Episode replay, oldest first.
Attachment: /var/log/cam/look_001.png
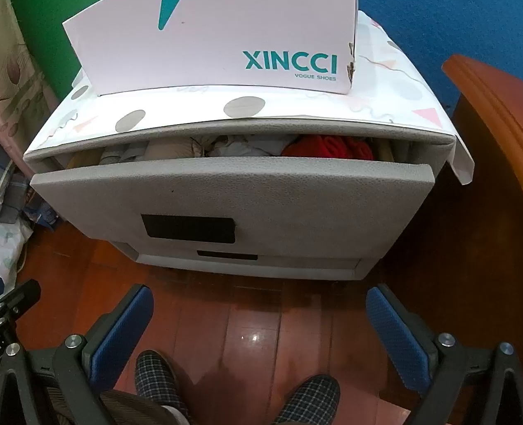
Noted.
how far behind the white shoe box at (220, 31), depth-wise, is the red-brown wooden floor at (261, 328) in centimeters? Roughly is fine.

39 cm

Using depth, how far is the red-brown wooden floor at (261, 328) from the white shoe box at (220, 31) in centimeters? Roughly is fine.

59 cm

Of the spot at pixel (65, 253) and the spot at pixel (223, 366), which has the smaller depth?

The spot at pixel (223, 366)

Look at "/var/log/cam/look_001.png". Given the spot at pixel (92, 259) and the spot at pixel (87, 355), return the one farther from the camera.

The spot at pixel (92, 259)

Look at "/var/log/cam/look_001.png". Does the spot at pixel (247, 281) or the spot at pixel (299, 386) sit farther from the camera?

The spot at pixel (247, 281)

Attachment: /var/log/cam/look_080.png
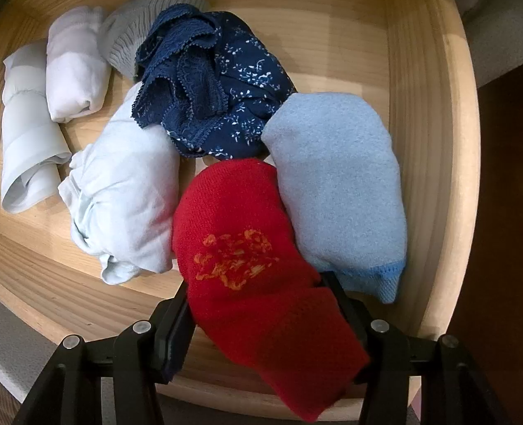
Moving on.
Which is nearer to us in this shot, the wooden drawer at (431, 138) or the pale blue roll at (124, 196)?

The wooden drawer

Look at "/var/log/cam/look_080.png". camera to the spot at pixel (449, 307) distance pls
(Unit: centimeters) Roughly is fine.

6 cm

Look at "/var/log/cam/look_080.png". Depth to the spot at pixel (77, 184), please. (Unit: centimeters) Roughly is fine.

11 cm

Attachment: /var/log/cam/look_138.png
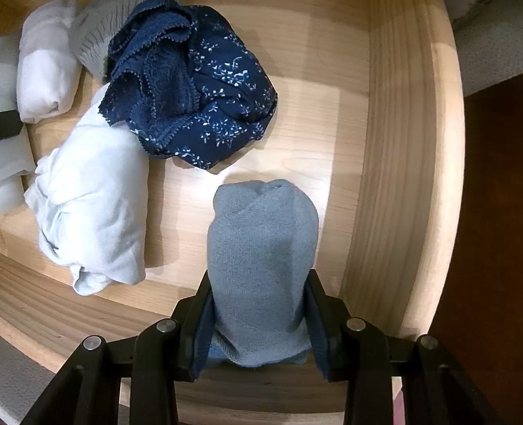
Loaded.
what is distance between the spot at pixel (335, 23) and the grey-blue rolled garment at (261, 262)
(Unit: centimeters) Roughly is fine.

15 cm

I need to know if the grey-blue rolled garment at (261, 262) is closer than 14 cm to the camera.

Yes

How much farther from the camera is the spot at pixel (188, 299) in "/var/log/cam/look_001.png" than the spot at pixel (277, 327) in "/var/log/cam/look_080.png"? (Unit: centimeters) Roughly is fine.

55 cm

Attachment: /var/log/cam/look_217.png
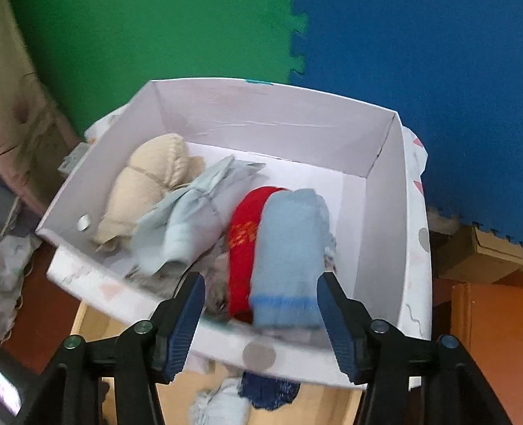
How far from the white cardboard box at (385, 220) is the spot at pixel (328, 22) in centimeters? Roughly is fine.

29 cm

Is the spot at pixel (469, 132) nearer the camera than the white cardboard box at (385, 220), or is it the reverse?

The white cardboard box at (385, 220)

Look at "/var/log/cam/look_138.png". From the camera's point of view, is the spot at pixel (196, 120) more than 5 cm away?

Yes

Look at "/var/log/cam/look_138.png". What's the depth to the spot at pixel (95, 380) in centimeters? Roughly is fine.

5 cm

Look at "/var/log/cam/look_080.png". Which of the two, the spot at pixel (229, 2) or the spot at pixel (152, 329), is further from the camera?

The spot at pixel (229, 2)

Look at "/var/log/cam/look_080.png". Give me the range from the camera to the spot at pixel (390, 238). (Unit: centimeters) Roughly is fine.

8 cm

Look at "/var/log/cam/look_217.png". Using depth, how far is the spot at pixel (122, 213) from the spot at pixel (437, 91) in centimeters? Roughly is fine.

48 cm

